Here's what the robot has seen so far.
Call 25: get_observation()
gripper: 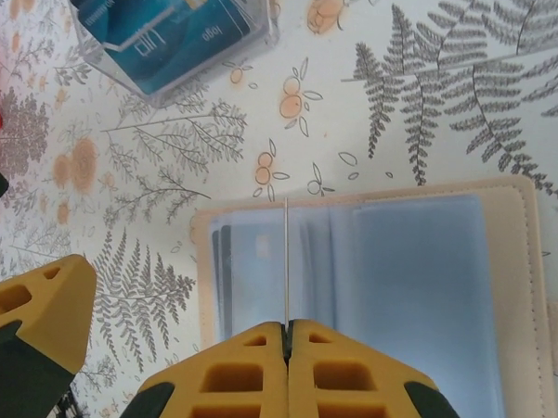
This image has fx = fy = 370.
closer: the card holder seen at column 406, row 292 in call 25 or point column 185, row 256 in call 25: The card holder seen at column 406, row 292 in call 25.
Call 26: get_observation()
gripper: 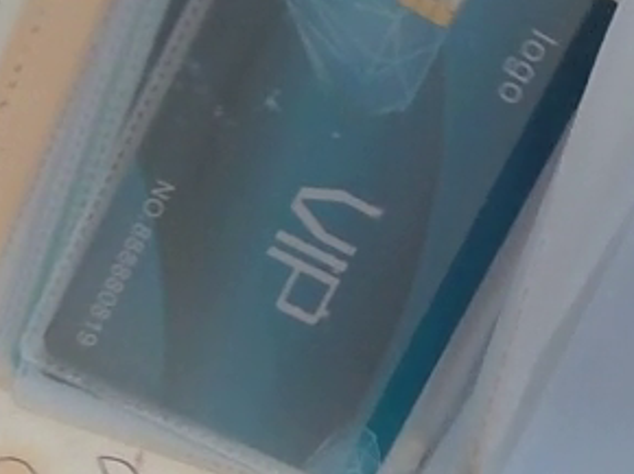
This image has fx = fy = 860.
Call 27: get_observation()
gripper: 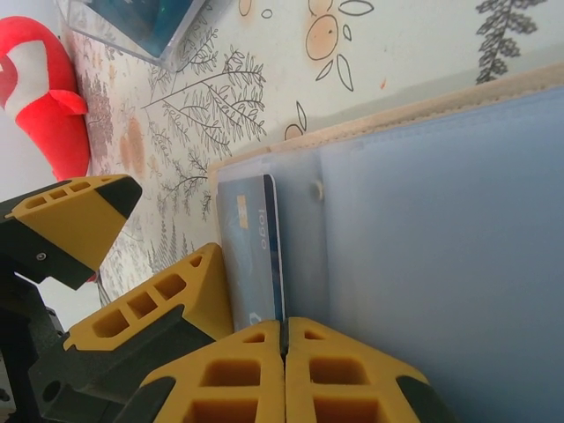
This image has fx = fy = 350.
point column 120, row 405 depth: 117 millimeters.
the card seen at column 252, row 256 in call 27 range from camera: 116 millimeters.
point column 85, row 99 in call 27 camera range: 418 millimeters.
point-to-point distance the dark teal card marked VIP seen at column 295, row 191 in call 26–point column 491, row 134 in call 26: 31 millimeters.
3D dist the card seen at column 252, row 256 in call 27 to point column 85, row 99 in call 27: 408 millimeters.
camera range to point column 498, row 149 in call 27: 61 millimeters.
